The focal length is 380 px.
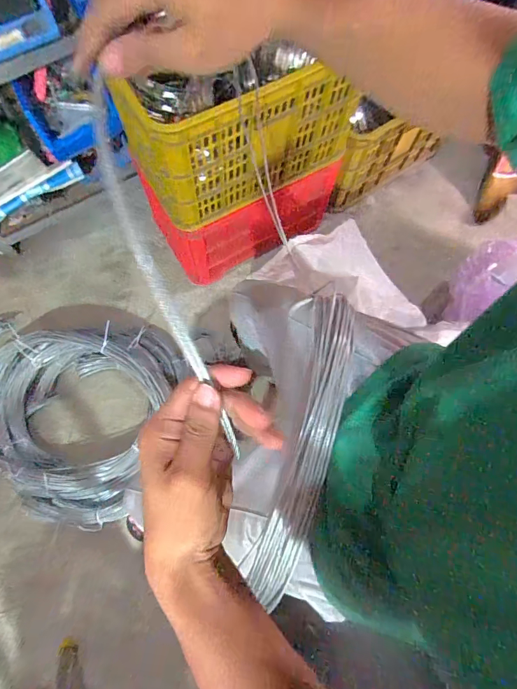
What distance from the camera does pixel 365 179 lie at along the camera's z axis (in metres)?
1.339

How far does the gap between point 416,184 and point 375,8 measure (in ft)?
4.132

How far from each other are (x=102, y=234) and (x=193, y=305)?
0.423 m

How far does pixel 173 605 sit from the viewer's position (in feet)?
0.805

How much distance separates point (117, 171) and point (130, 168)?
4.3cm

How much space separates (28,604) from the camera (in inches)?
41.22

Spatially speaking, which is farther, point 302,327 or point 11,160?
point 11,160

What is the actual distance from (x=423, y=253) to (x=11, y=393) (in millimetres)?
1441

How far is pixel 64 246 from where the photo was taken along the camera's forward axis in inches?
50.89

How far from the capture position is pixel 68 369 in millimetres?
1143

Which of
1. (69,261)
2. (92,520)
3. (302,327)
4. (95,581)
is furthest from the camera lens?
(69,261)

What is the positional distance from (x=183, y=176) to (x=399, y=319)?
739 millimetres

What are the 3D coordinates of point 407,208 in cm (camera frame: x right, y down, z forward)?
(52.5, -48.2, 143.5)

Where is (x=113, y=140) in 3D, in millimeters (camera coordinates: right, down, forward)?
(-432, -597, 1114)

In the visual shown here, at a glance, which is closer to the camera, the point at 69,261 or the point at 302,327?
the point at 302,327

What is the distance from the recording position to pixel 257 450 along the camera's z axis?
519 millimetres

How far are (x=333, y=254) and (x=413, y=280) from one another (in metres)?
0.376

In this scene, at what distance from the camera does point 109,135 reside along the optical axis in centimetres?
110.1

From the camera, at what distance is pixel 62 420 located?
1.126 m

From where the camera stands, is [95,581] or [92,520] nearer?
[92,520]

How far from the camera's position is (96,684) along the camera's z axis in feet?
3.233

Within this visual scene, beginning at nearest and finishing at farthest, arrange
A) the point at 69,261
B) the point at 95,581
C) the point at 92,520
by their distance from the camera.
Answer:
the point at 92,520, the point at 95,581, the point at 69,261

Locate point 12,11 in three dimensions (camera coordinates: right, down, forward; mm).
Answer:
(-518, -693, 786)
